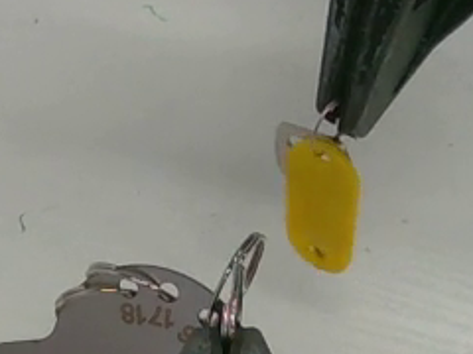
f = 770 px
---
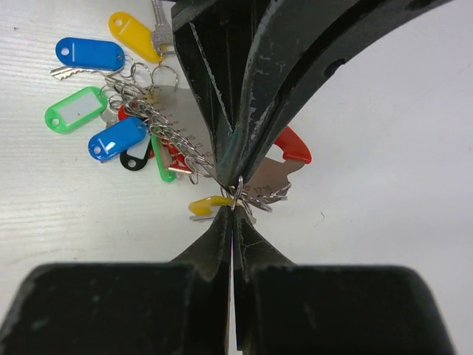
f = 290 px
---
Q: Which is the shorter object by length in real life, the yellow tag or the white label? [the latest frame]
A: white label
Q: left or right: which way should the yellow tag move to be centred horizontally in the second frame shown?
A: right
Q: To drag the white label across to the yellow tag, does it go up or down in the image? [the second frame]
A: up
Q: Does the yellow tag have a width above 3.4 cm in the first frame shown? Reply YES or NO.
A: NO.
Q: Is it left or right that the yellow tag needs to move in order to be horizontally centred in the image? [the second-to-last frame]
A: left
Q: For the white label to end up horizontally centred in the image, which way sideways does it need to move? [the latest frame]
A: right
